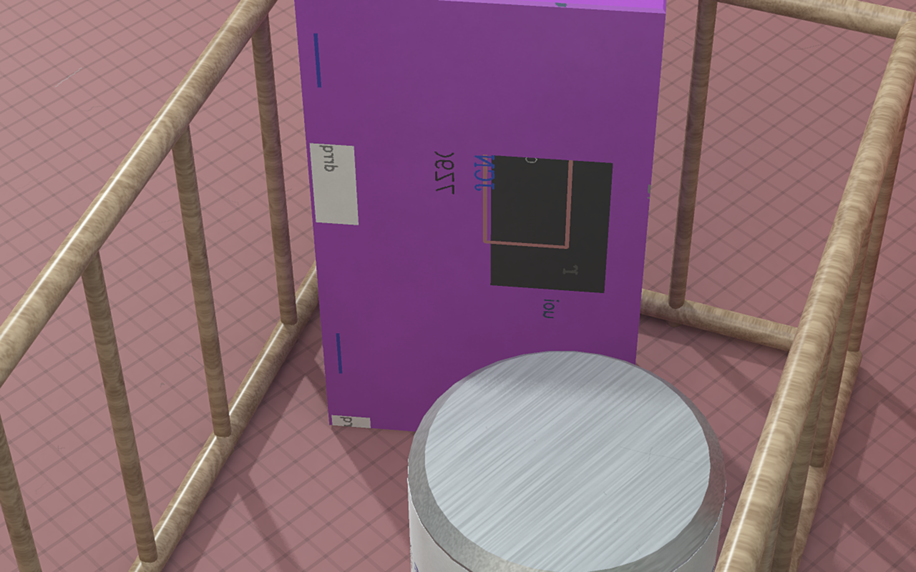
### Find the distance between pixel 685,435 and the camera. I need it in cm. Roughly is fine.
It's roughly 45 cm from the lens.

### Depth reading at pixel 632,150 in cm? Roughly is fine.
Looks like 51 cm.

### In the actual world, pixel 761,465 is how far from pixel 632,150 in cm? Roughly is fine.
12 cm or so.

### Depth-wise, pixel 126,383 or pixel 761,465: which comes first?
Pixel 761,465 is in front.

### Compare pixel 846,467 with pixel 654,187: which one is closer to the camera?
It's pixel 846,467.

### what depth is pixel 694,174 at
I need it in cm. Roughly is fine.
Looks like 58 cm.

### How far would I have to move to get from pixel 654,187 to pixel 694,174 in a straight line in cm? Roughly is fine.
It's about 9 cm.

